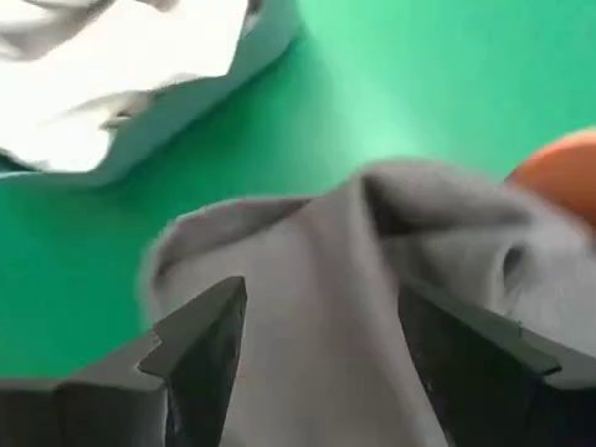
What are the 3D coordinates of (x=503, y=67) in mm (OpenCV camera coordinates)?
(154, -117, 304)

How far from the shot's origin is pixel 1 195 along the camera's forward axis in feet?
1.22

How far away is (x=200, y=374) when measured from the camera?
70 mm

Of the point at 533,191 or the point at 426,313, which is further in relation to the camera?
the point at 533,191

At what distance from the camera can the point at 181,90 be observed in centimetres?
26.8

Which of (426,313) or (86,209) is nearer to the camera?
(426,313)

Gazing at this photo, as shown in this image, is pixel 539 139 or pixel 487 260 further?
pixel 539 139

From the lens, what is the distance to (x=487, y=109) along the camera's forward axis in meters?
0.30

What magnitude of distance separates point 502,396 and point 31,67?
0.968 ft

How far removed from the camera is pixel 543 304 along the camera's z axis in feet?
0.56

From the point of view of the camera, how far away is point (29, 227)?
363 millimetres

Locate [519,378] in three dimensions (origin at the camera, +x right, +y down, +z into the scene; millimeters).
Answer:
(34, 24, 62)

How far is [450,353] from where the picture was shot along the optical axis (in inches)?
3.27

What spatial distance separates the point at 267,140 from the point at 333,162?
5.7 cm

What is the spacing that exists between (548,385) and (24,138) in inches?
11.55

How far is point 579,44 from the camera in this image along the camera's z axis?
29.6 centimetres

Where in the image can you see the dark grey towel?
(360, 286)

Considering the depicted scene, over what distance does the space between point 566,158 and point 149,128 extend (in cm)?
25.5
